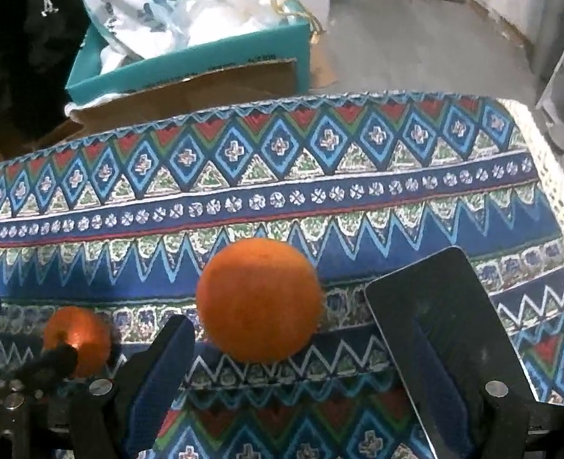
> I'm wondering how far the large orange at (260, 300) is from the tablecloth at (262, 189). In inches, please.
Roughly 4.0 inches.
> The small orange at (78, 341) is how far from the camera? In inches, please.
It's 6.3 inches away.
> If you measured straight from the small orange at (78, 341) to the open teal box at (187, 60) with a ruler, what would you get? In inches, please.
About 14.2 inches.
> How far from the camera would you say the grey floor at (423, 44) is? In inches, please.
It's roughly 38.7 inches from the lens.
> Does pixel (153, 143) lie farther from the camera than pixel (387, 61)? (Y/N)
N
